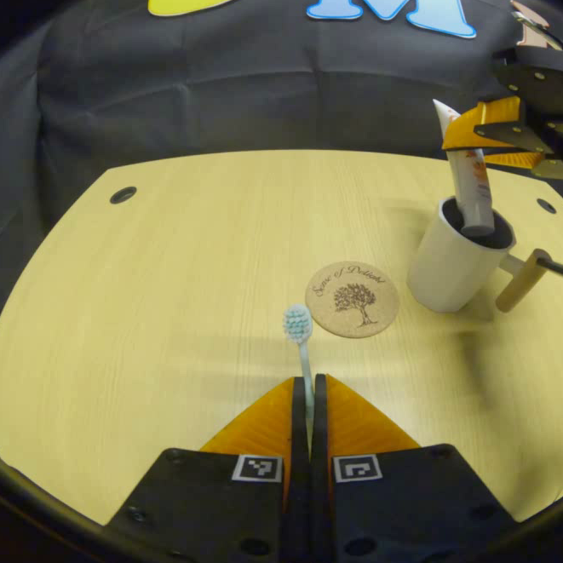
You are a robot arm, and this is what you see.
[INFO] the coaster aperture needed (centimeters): 11.0
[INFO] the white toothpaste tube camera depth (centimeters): 22.4
